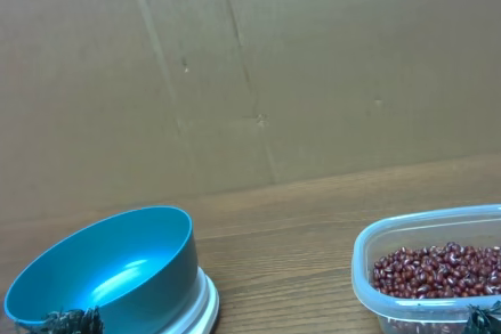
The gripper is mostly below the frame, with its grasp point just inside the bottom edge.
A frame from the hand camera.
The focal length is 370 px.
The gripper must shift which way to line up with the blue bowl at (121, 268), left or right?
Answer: left
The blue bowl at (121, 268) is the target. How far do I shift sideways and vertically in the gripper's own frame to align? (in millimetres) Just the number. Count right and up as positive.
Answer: -184, -175
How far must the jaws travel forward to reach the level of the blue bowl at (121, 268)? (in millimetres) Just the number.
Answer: 267
